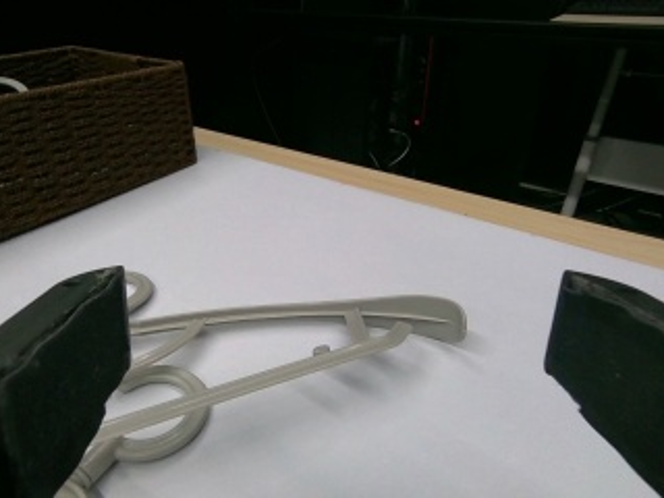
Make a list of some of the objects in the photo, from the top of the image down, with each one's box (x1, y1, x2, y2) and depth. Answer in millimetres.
1. gray plastic hanger: [58, 295, 467, 498]; 308 mm
2. white plastic hook: [114, 365, 210, 463]; 228 mm

